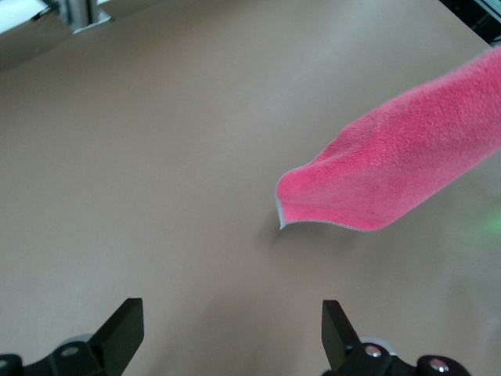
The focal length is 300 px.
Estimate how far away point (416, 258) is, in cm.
54.0
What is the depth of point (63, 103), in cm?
41.4
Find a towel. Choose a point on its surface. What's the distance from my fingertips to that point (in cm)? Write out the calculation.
Where the fingertips would meet: at (233, 306), depth ~ 16.4 cm
Towel: at (406, 160), depth ~ 26.0 cm
Forward = object depth - fingertip depth = 26.0 - 16.4 = 9.6 cm
Right of the fingertips ~ 14.3 cm
Down from the fingertips ~ -8.8 cm
Straight-line distance = sqrt(forward**2 + right**2 + down**2) = sqrt(9.6**2 + 14.3**2 + (-8.8)**2) = 19.3 cm
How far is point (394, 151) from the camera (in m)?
0.259
